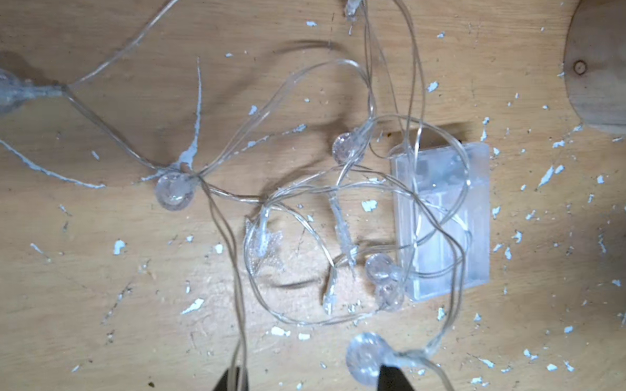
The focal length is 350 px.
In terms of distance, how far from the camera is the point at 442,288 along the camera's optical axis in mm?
202

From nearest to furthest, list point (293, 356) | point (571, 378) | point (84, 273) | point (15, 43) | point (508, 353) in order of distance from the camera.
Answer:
1. point (15, 43)
2. point (84, 273)
3. point (293, 356)
4. point (508, 353)
5. point (571, 378)

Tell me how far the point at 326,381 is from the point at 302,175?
119 millimetres

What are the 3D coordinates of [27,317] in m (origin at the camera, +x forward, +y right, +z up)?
(0.161, -0.131, -0.052)

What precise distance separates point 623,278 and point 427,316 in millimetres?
166

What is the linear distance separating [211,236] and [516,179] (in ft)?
0.61

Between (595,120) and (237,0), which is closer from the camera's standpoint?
(237,0)

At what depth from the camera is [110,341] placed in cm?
17.4

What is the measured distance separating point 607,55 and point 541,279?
0.447 ft

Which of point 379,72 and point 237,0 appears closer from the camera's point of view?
point 237,0

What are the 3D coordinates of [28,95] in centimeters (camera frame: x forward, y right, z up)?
(14.2, -11.7, 3.9)

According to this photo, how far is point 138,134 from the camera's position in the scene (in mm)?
158

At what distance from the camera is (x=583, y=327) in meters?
0.27

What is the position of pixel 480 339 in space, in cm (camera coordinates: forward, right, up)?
(24.3, 11.2, -9.0)

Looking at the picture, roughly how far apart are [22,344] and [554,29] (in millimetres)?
321

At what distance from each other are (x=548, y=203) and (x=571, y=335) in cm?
10.4

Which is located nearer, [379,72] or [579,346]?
[379,72]

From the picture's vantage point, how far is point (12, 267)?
15.5 centimetres

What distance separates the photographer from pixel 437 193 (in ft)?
0.64

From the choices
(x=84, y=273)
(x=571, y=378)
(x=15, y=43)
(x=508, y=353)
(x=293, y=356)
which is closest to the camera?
(x=15, y=43)

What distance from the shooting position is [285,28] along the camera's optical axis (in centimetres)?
16.6

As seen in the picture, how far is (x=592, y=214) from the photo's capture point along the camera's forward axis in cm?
24.7

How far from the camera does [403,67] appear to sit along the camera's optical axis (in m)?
0.19
